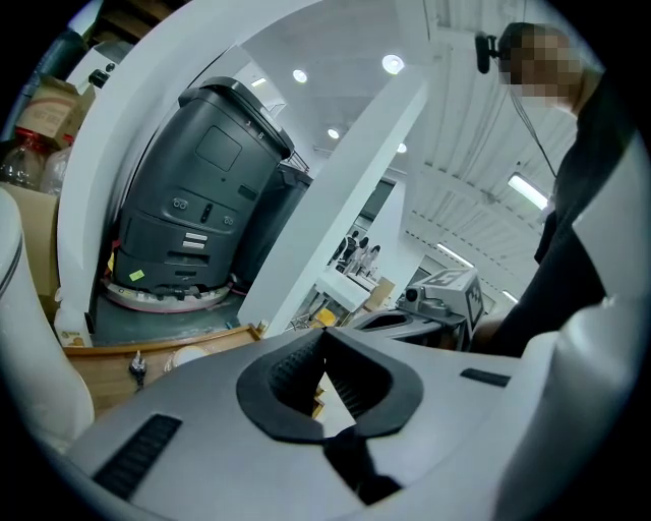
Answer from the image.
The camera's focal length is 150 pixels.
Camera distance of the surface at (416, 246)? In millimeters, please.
5033 millimetres
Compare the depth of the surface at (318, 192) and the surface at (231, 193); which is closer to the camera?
the surface at (231, 193)
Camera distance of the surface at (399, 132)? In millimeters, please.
699 millimetres
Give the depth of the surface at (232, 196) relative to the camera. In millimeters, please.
601 millimetres
